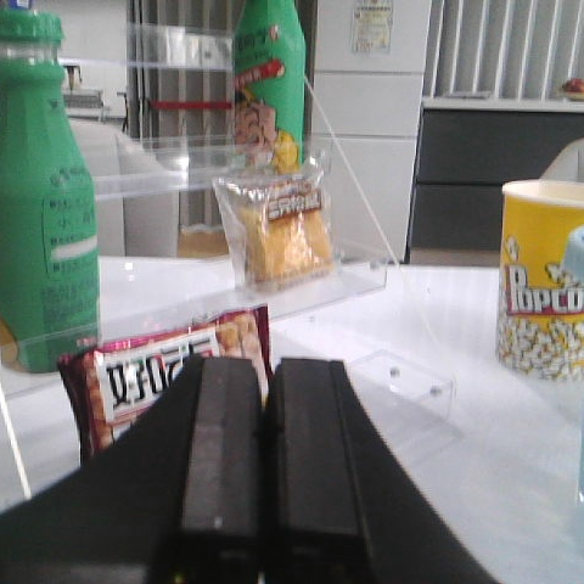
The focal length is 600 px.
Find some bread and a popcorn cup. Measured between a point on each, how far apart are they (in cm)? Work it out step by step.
Bread: at (284, 232), depth ≈ 49.2 cm
Popcorn cup: at (557, 280), depth ≈ 55.4 cm
Gap across the image ≈ 25.7 cm
Depth gap = 55.4 − 49.2 = 6.2 cm
Total distance = √(gap across the image² + depth gap²) = √(25.7² + 6.2²) = 26.4 cm
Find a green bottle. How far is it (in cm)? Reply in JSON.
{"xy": [35, 207], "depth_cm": 33.6}
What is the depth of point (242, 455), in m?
0.084
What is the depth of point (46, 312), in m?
0.355
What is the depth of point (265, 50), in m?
0.506
